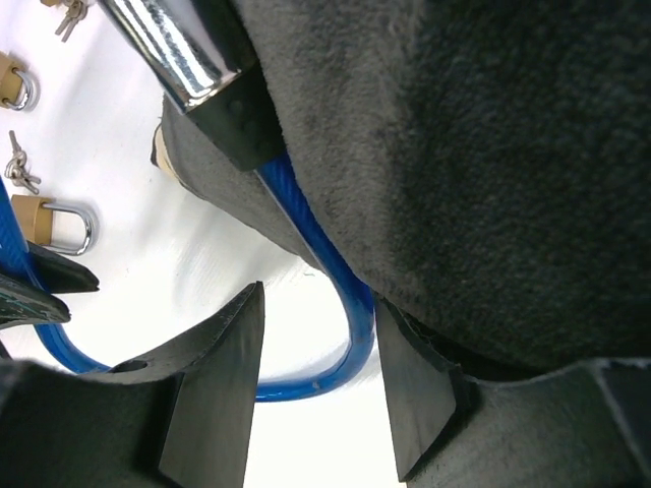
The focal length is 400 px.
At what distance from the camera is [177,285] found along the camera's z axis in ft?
1.052

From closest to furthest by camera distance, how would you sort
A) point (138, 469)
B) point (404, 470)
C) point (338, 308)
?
point (138, 469) → point (404, 470) → point (338, 308)

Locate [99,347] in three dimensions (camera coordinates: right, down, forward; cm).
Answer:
(-20.8, 9.4, 36.1)

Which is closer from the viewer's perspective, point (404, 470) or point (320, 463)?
point (404, 470)

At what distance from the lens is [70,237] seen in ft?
1.231

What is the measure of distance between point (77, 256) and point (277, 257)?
0.721ft

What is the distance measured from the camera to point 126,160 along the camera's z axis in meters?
0.344

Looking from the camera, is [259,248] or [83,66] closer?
[259,248]

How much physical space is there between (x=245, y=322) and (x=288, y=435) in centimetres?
20.5

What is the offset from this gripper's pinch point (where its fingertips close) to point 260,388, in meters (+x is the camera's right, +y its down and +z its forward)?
(-0.043, 0.084, 0.129)

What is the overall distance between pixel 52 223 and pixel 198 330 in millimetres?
378

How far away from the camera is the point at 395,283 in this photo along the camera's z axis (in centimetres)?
9.7

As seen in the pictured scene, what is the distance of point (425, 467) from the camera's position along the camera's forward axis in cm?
8.3

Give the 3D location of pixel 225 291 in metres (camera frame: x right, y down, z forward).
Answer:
(-0.076, 0.035, 0.301)

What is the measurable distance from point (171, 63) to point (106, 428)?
8.1 centimetres

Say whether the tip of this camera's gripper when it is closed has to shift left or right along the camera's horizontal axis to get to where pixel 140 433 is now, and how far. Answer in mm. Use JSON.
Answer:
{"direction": "left", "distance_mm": 24}

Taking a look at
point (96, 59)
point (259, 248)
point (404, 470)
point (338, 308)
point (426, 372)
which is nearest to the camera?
point (426, 372)

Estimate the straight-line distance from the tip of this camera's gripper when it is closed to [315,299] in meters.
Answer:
0.122

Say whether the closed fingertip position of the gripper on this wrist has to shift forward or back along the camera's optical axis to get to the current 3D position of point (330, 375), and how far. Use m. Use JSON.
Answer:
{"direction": "forward", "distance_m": 0.086}

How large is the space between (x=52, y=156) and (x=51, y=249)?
93 millimetres

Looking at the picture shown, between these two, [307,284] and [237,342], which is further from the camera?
[307,284]

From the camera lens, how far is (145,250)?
335 millimetres

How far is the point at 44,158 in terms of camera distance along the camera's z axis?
392 millimetres

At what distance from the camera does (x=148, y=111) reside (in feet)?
1.092

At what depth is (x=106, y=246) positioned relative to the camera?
1.165 feet

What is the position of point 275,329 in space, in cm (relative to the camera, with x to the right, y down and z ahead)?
(-3.6, 6.0, 28.3)

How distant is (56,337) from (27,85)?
1.020 feet
